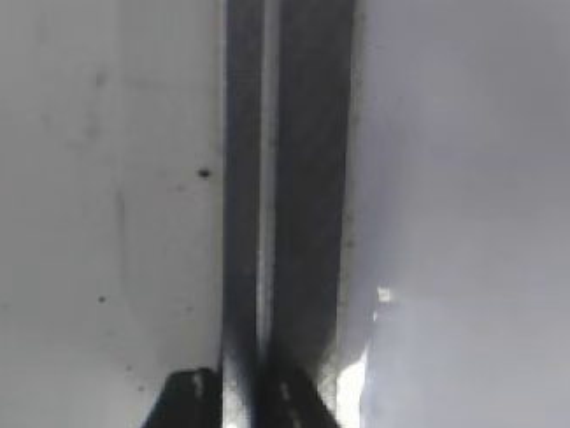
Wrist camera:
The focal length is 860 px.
**Question:** Find the distance between point (323, 211) and the camera. [centimeters]
**Answer:** 11.2 cm

**Question:** Can you tell if point (328, 318) is more than 30 cm away from the camera? (Y/N)
**Answer:** N

**Question:** Guess how far point (451, 155) is from the lens. [centimeters]
**Answer:** 11.0 cm

**Question:** What's the camera depth reading for point (167, 0)? [centimeters]
**Answer:** 10.2 cm

**Question:** Point (460, 132) — depth? [centimeters]
**Answer:** 10.9 cm

**Question:** camera to point (355, 388) distance pls
[centimeters]
**Answer:** 12.2 cm

